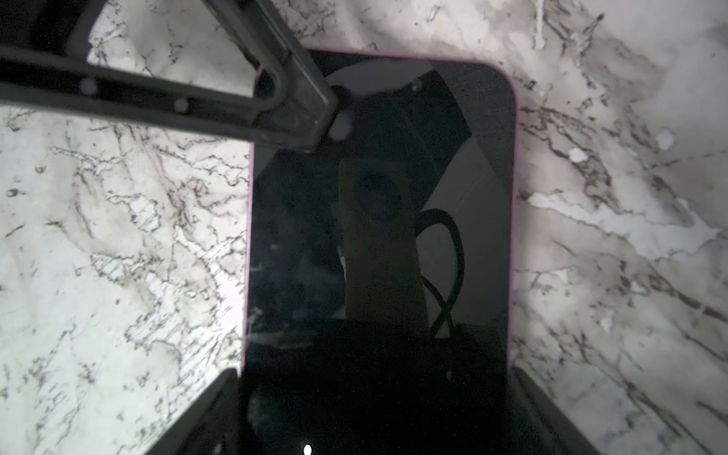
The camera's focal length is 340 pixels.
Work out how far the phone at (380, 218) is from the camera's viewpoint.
Its depth is about 100 mm.
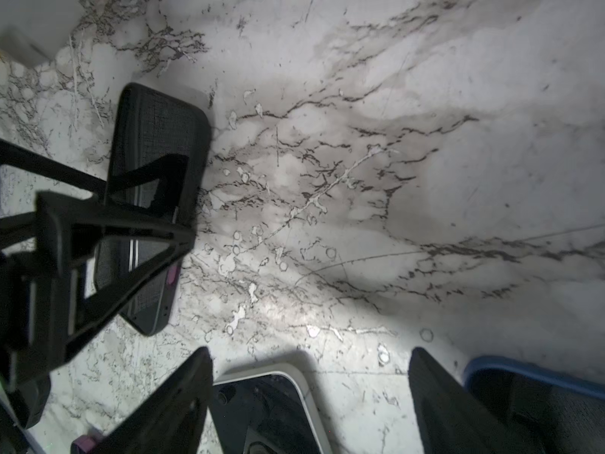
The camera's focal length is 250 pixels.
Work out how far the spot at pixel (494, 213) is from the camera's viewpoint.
Its depth is about 95 mm.
